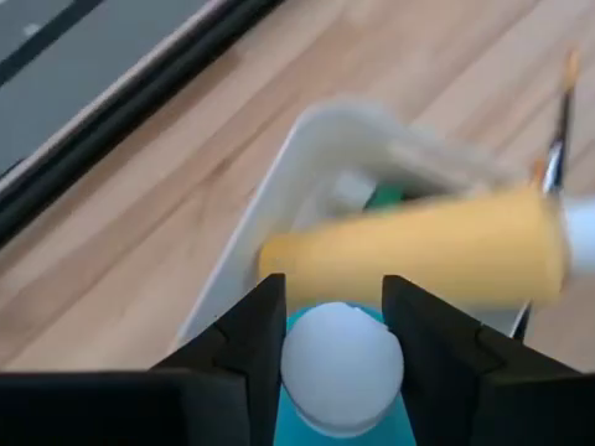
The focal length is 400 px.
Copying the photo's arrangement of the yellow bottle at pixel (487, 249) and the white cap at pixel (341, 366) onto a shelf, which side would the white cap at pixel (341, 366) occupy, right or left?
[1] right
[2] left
[2] left
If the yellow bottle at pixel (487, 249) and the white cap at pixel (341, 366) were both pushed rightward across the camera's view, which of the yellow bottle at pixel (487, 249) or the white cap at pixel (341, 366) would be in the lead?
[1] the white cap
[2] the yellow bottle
[2] the yellow bottle
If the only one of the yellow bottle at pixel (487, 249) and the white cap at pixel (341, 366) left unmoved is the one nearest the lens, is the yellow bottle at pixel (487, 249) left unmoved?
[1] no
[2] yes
[1] no
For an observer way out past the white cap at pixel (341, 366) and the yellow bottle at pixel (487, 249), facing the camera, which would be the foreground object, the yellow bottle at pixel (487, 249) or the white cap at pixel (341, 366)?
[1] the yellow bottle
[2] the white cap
[1] the yellow bottle
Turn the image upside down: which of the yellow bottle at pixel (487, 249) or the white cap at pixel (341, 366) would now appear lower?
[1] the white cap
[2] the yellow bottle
[2] the yellow bottle
